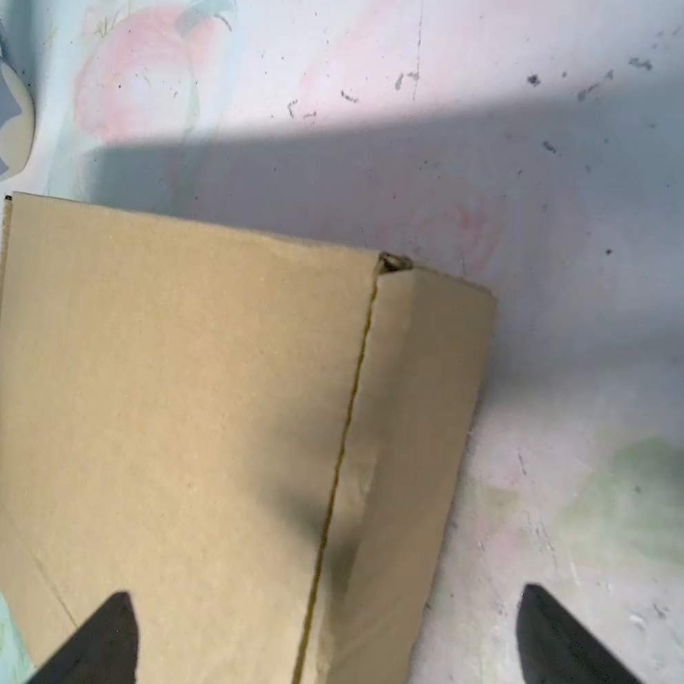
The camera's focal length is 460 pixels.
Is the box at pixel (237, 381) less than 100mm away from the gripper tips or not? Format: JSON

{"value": true}

